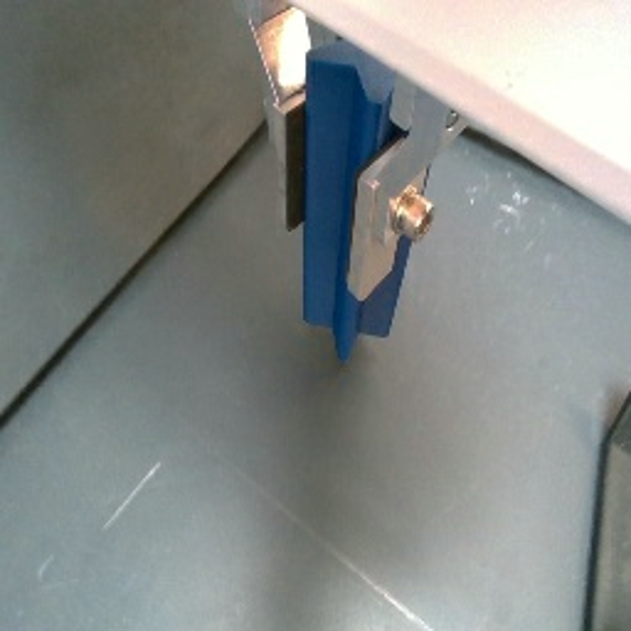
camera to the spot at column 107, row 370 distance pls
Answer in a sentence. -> In camera coordinates, the spot at column 107, row 370 has a depth of 195mm.
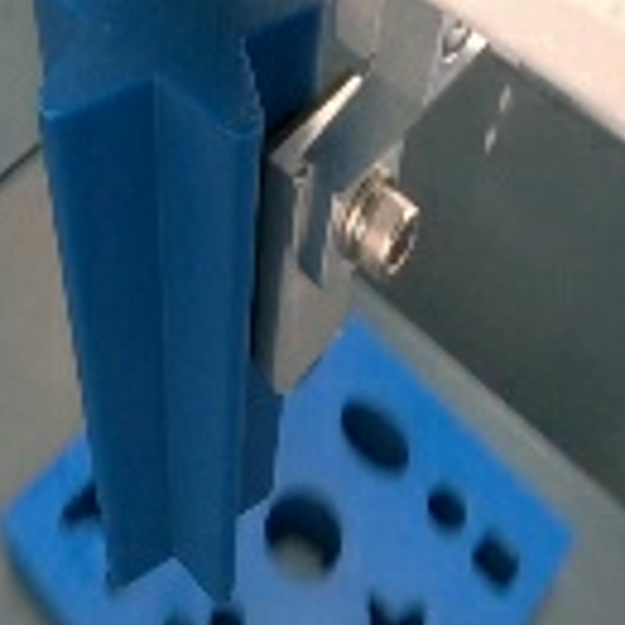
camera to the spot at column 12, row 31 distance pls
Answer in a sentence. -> In camera coordinates, the spot at column 12, row 31 has a depth of 577mm.
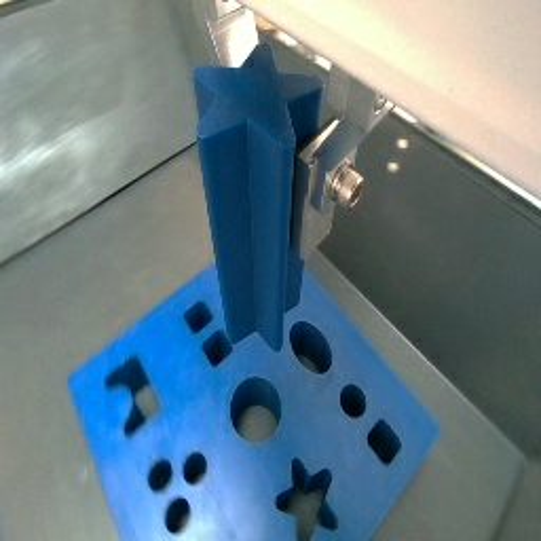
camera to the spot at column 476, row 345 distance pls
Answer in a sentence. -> In camera coordinates, the spot at column 476, row 345 has a depth of 311mm.
